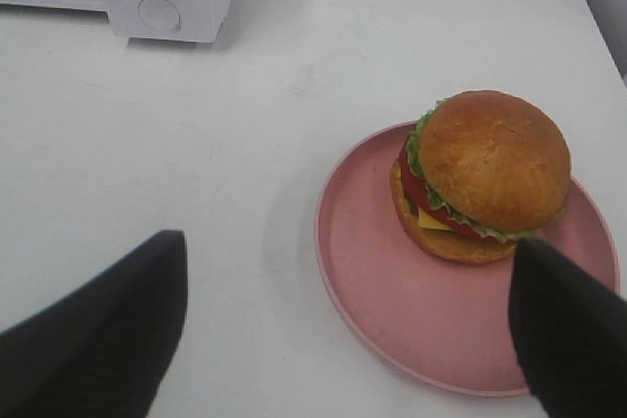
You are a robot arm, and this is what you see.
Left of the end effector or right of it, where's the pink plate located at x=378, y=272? right
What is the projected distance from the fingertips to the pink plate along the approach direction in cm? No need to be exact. 21
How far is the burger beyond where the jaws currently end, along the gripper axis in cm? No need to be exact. 19
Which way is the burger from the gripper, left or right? right
